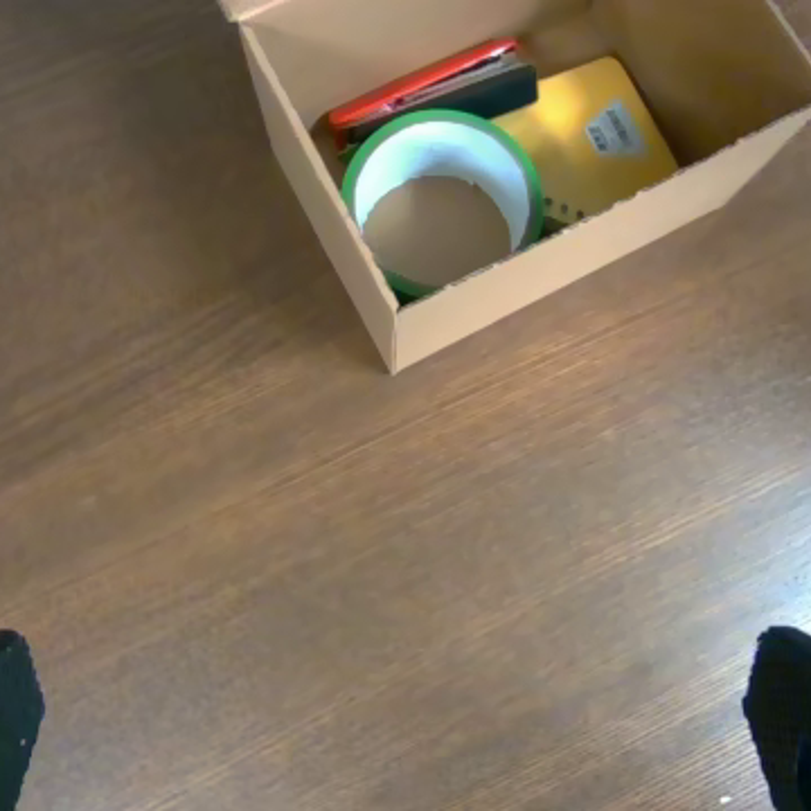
To center on the container seen at (582, 237), the arm must translate right.
Relative to the end effector, the tape roll seen at (442, 201) falls on the right.
The axial distance from the jaws to the tape roll seen at (442, 201) is 12.2 inches.
Only counting the approach direction, the container seen at (582, 237) is forward of the fingertip plane by 8.4 inches.
